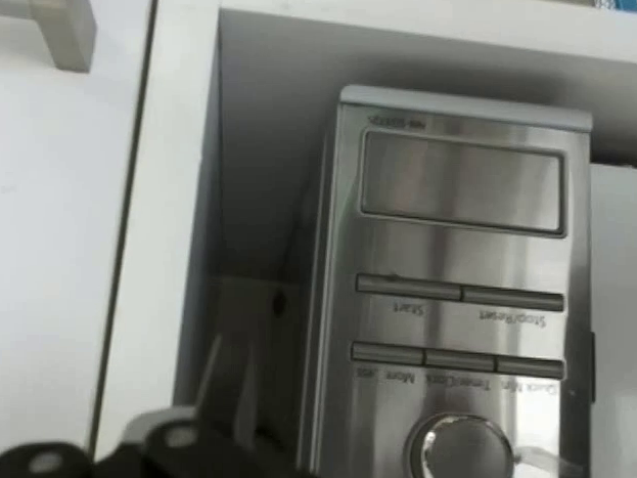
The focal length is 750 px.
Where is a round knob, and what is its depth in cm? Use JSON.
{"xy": [461, 451], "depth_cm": 22.0}
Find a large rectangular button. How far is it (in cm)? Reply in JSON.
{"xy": [366, 352], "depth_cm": 23.0}
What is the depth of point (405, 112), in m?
0.25
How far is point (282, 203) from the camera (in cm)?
40.9
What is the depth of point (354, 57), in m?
0.26
